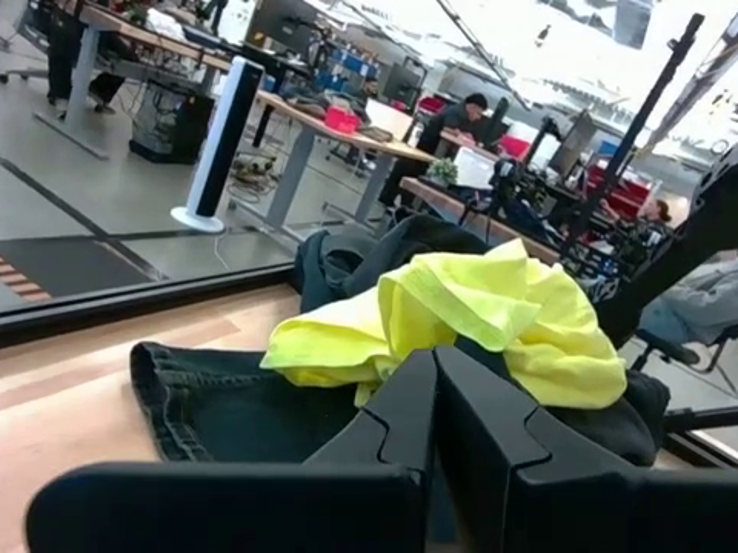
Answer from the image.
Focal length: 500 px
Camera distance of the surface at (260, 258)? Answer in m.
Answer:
About 2.98 m
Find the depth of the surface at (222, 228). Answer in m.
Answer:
About 3.09 m
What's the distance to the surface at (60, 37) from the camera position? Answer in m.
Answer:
About 3.48 m
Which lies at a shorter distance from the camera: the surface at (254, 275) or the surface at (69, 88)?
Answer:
The surface at (254, 275)
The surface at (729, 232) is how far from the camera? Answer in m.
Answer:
About 0.49 m
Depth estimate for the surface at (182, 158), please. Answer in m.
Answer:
About 3.86 m
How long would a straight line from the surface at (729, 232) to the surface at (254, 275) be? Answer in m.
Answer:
About 0.51 m
